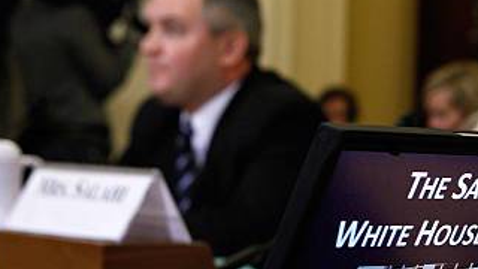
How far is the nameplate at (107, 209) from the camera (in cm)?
181.2
